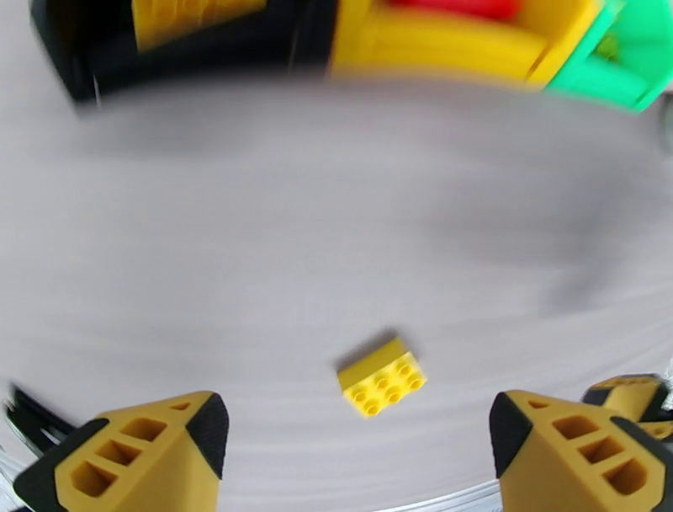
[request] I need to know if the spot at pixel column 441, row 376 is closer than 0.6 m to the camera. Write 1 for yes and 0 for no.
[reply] 1
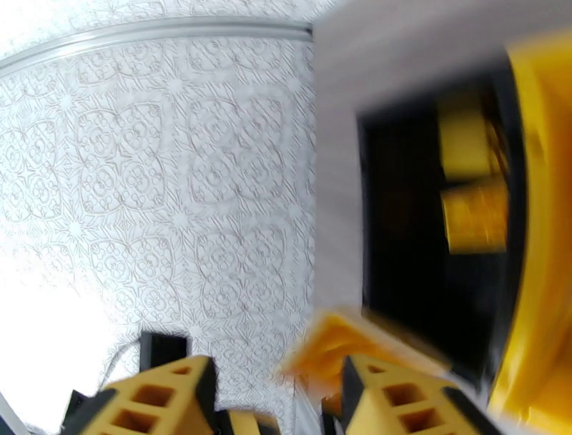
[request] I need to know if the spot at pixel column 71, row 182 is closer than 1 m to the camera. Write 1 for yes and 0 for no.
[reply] 1
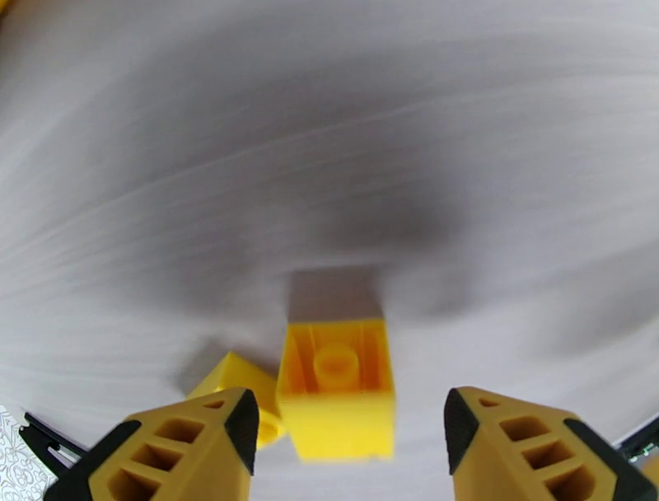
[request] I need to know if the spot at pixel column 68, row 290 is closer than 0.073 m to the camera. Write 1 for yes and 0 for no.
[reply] 0
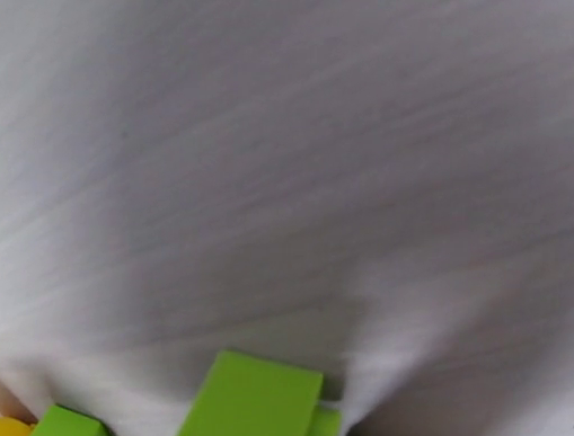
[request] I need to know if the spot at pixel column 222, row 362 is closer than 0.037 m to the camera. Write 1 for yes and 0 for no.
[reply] 0
